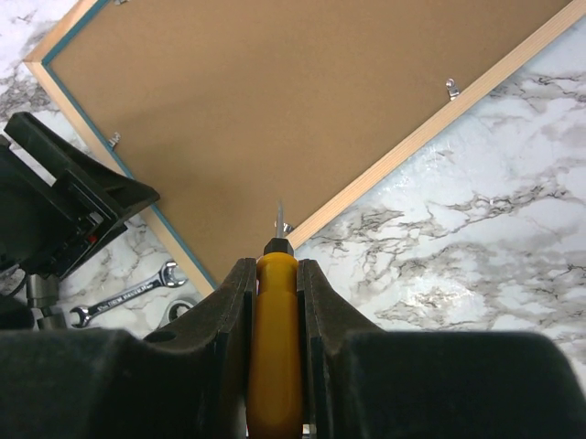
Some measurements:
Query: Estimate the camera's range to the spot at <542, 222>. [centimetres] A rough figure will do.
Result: About 32 cm.
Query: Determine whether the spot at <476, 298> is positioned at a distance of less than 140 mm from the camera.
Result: No.
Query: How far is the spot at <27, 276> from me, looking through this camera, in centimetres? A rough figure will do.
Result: Depth: 38 cm.
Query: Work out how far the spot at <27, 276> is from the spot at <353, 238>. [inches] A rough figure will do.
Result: I'd say 14 in.
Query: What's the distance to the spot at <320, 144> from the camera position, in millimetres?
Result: About 340 mm.
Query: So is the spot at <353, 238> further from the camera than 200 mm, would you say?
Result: Yes.
